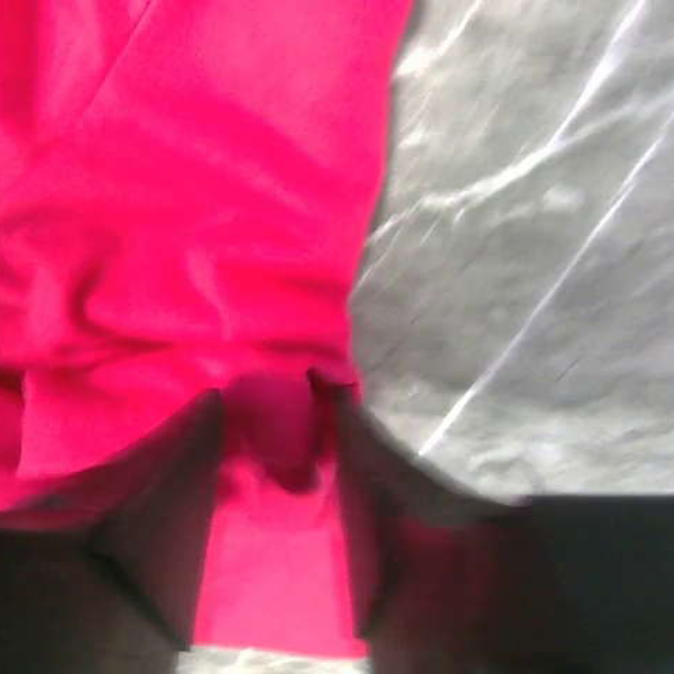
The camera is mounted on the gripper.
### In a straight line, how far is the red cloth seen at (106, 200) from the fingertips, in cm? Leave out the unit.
6.9

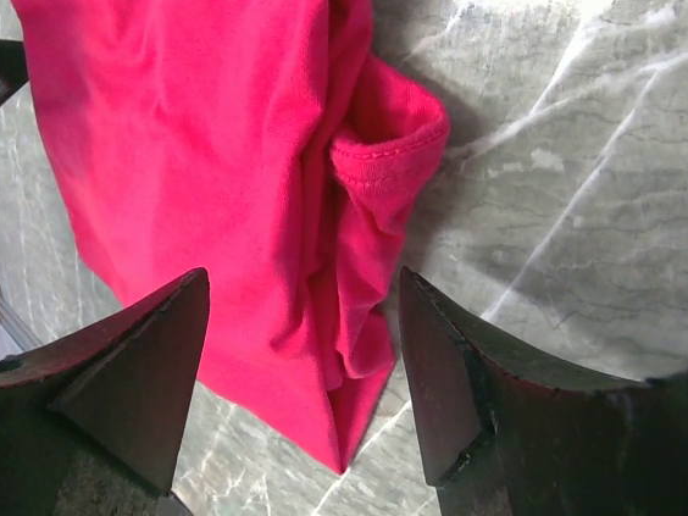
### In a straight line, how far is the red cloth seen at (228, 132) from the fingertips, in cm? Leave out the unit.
6.5

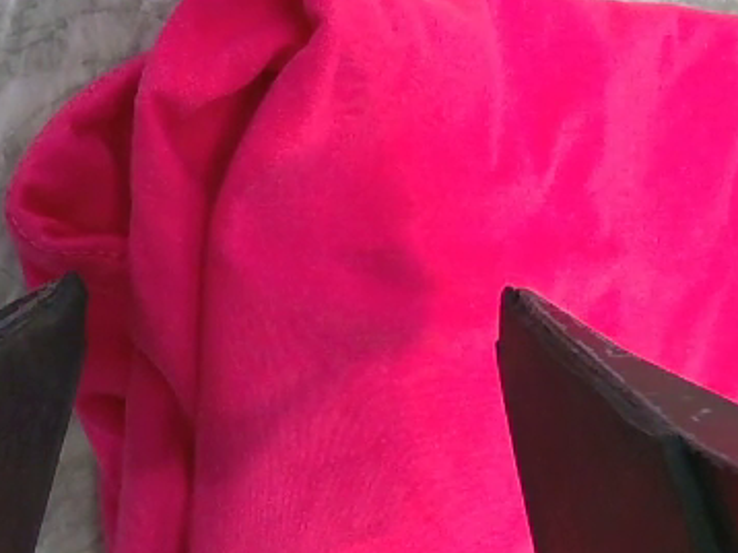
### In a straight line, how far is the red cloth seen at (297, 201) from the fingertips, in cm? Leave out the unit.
1.9

